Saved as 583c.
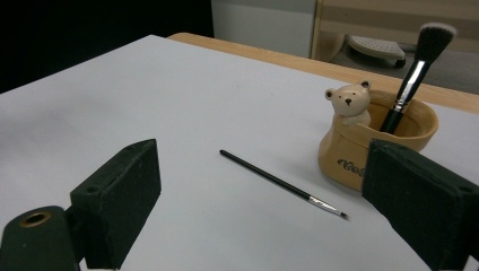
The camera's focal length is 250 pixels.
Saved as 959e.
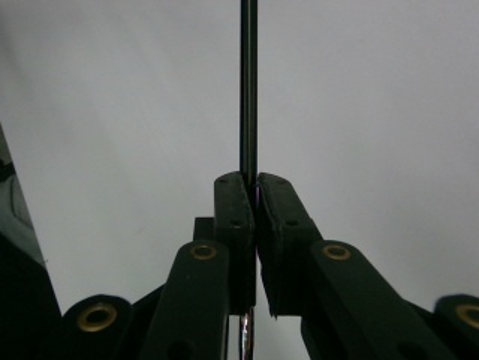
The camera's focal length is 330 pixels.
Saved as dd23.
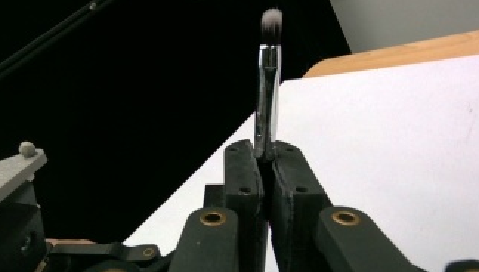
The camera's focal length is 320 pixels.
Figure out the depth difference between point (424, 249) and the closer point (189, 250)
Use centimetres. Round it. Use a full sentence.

Relative to the camera, point (424, 249) is deeper than point (189, 250) by 17 centimeters.

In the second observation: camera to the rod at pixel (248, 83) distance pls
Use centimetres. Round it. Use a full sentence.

The scene depth at the rod at pixel (248, 83) is 9 centimeters.

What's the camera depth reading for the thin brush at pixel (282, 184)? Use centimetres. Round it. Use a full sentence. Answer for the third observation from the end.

The thin brush at pixel (282, 184) has a depth from the camera of 25 centimeters.

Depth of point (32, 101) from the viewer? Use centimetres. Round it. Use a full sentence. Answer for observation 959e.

From where the picture was taken, point (32, 101) is about 27 centimeters away.

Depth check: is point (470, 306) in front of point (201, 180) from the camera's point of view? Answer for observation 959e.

Yes.

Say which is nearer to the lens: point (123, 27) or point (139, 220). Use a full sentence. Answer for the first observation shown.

Of point (123, 27) and point (139, 220), the one in front from the camera's view is point (139, 220).

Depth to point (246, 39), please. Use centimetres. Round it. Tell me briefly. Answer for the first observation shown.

In camera coordinates, point (246, 39) has a depth of 170 centimeters.

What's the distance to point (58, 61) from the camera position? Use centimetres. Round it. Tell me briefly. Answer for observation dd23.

Looking through the camera, point (58, 61) is about 108 centimeters away.

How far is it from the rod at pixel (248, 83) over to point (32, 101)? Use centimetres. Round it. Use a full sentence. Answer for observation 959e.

Going straight from the rod at pixel (248, 83) to point (32, 101) covers 26 centimeters.

